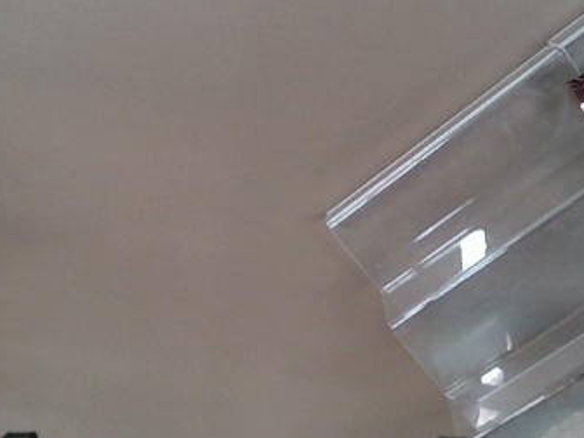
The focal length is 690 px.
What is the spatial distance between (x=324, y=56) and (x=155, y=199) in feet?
0.63

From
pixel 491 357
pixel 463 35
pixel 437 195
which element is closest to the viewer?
pixel 463 35

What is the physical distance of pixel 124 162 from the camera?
23.41 inches

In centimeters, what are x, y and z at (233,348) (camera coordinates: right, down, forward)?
(-5.5, 12.1, 65.0)

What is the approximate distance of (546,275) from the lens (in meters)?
0.61

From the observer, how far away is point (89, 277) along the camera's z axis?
636 mm

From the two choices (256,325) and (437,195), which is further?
(256,325)

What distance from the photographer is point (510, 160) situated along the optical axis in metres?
0.57

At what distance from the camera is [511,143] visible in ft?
1.86

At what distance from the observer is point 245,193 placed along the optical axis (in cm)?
59.7

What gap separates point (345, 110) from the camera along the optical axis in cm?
56.7

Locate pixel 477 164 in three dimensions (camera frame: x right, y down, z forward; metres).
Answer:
(0.154, -0.046, 0.572)

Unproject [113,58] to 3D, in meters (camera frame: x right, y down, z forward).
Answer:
(-0.147, -0.133, 0.565)

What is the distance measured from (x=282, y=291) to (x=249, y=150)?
0.436ft

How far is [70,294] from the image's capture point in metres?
0.64

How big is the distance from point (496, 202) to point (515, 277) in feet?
0.24

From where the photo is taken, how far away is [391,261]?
604 mm

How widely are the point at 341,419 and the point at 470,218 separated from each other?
0.773 feet

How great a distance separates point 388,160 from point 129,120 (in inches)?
8.71

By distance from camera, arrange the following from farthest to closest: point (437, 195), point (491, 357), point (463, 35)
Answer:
point (491, 357)
point (437, 195)
point (463, 35)

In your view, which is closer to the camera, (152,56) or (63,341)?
(152,56)

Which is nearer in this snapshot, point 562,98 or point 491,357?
point 562,98

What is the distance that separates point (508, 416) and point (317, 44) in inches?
13.80
